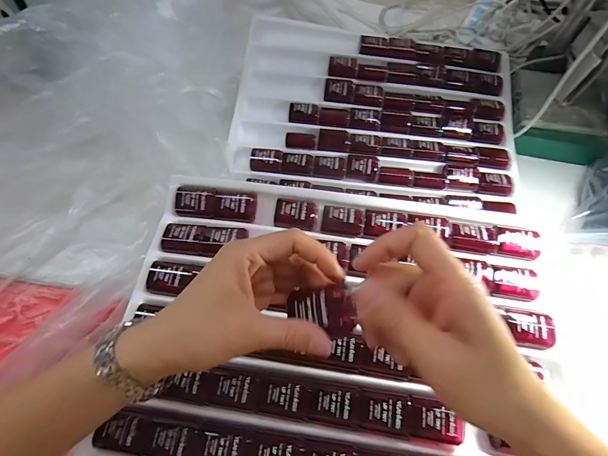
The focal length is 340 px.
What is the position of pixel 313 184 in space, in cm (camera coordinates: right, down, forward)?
(1.2, -5.7, 44.5)

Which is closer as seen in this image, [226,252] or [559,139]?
[226,252]

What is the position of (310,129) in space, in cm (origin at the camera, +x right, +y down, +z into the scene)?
(0.9, -13.7, 47.6)

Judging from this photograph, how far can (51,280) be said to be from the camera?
17.22 inches

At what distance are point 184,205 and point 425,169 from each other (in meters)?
0.30

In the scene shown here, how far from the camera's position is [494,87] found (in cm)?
50.0

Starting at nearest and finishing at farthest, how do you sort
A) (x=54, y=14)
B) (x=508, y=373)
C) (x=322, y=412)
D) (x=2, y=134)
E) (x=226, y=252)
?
(x=508, y=373) → (x=226, y=252) → (x=322, y=412) → (x=54, y=14) → (x=2, y=134)

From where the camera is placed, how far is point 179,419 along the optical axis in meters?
0.26

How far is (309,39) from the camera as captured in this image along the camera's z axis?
0.52m

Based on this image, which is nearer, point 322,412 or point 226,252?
point 226,252

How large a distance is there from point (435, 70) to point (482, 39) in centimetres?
15.5

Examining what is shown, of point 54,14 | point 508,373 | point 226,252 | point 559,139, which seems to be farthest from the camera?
point 559,139

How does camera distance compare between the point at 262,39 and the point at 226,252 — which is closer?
the point at 226,252

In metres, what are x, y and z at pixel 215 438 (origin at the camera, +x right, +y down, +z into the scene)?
(-0.068, 0.160, 0.259)

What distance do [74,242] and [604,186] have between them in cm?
69.4

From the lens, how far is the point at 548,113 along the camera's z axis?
0.49 m

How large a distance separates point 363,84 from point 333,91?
4.4 cm

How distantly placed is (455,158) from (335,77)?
204mm

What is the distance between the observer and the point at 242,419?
0.868ft

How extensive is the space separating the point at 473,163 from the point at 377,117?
141 mm

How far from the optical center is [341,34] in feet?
1.72

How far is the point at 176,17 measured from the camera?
410mm

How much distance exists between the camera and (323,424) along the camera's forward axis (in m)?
0.26
